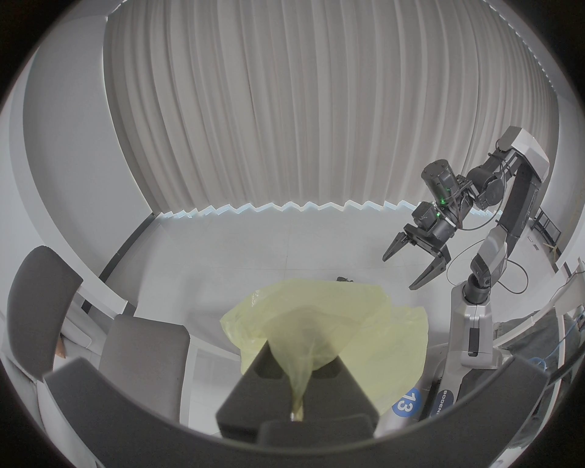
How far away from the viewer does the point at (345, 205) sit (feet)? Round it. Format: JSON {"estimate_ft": 5}
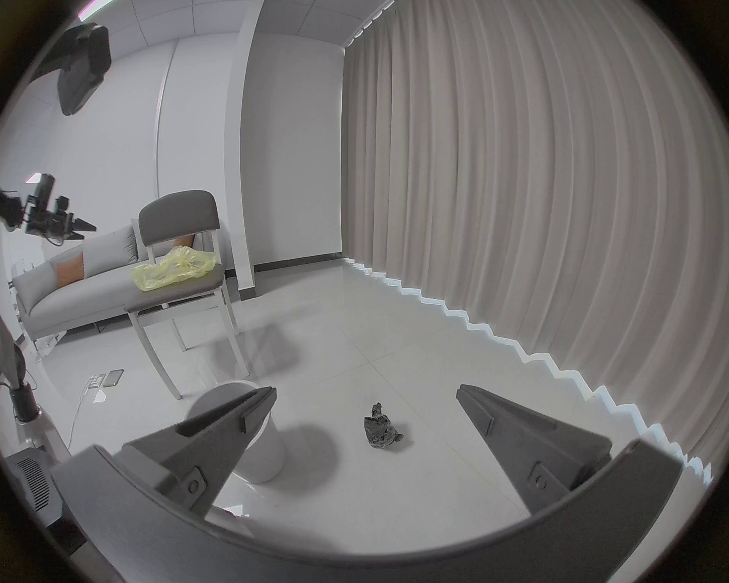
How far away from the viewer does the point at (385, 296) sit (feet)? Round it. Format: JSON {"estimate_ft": 5}
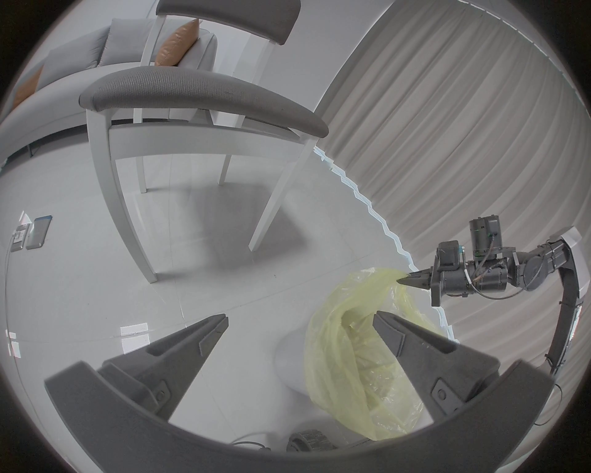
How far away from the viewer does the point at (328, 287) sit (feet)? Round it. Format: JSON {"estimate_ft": 2}
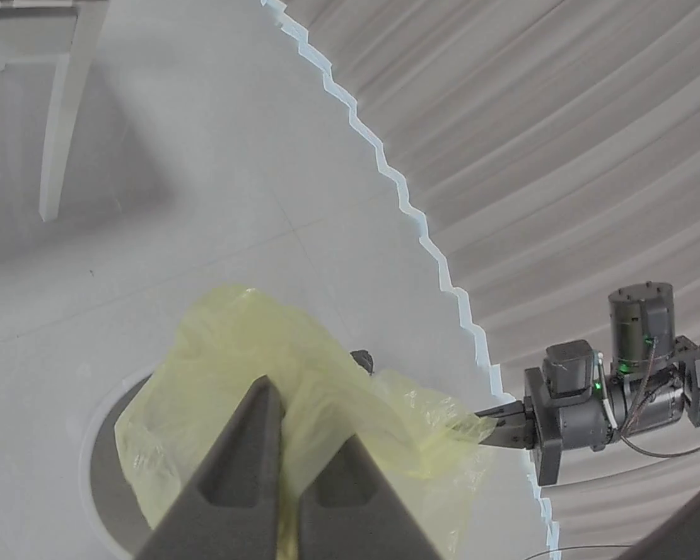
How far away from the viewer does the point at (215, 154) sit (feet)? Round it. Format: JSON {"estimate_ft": 2}
